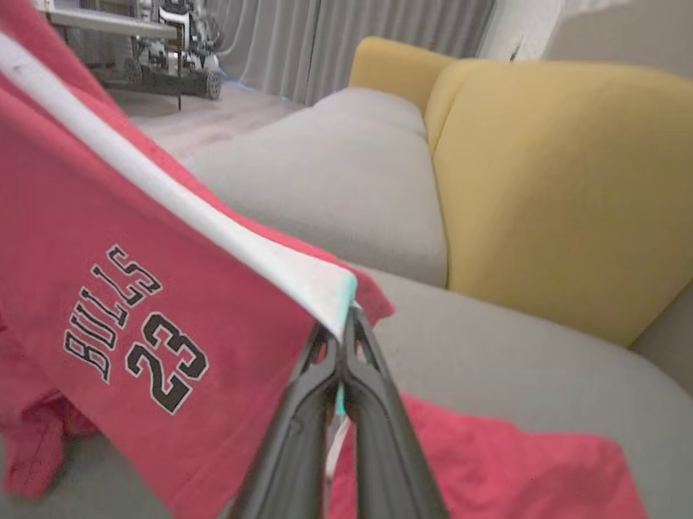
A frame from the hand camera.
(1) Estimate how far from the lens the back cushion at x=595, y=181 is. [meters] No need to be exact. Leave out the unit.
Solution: 0.45
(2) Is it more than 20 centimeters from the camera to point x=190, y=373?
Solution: Nope
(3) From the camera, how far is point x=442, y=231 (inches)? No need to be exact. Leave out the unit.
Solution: 28
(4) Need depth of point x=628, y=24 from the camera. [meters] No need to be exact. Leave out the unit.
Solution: 0.82
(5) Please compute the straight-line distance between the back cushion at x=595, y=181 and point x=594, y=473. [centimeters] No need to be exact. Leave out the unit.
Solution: 37
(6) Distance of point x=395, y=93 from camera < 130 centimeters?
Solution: Nope
